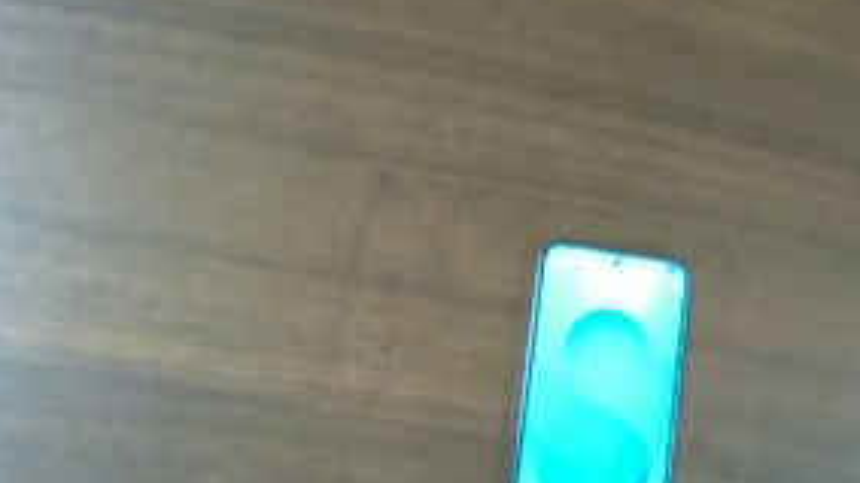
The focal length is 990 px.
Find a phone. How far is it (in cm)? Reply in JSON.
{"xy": [612, 296], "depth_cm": 44.2}
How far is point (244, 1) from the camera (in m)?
0.42
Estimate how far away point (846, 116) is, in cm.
49.6
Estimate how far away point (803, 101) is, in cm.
49.0
